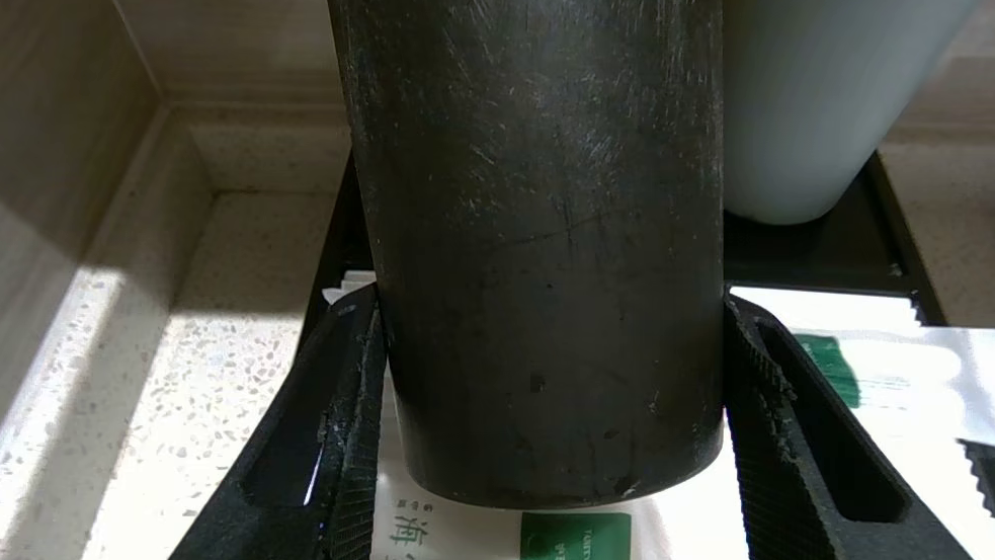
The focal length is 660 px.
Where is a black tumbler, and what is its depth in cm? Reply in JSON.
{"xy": [531, 79], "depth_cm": 8.8}
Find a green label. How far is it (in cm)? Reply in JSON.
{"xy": [572, 542], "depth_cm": 16.1}
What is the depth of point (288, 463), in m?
0.089
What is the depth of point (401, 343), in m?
0.112
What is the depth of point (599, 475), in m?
0.105
